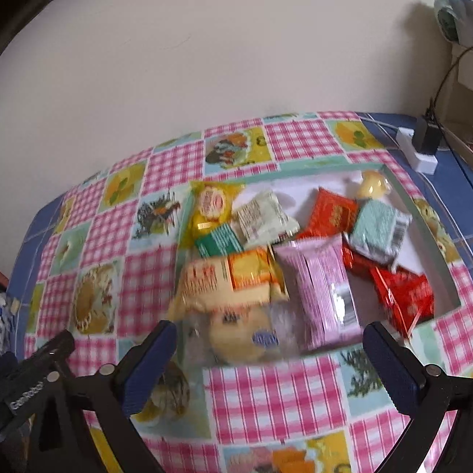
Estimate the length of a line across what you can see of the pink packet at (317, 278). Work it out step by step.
Physical size ≈ 9.6 cm
Edges: (306, 238), (335, 342)
Size in pixels = √((335 − 306)² + (342 − 238)²) = 108 px
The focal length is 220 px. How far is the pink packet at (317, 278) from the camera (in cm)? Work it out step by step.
Distance from the camera = focal length × physical size / size in pixels = 220 × 9.6 / 108 = 19.6 cm
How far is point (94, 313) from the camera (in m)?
0.239
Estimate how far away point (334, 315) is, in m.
0.174
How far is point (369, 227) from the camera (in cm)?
19.4
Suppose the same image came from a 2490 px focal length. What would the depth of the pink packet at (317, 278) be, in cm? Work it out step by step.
Distance from the camera = focal length × physical size / size in pixels = 2490 × 9.6 / 108 = 221.3 cm
